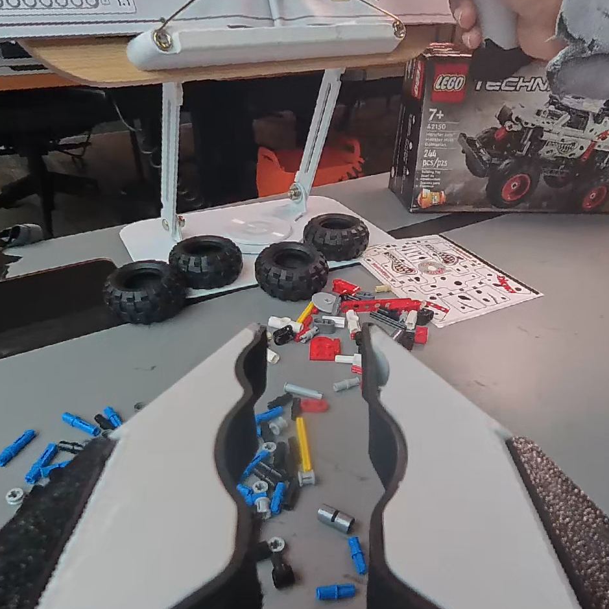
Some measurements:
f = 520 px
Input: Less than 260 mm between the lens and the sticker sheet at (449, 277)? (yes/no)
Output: no
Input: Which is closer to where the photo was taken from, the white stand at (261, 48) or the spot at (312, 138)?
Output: the white stand at (261, 48)
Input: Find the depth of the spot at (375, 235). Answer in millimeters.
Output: 507 mm
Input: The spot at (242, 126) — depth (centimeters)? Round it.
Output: 216 cm
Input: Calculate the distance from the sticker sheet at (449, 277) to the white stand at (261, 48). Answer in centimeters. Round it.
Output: 22 cm
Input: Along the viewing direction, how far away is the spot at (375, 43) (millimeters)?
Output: 429 mm
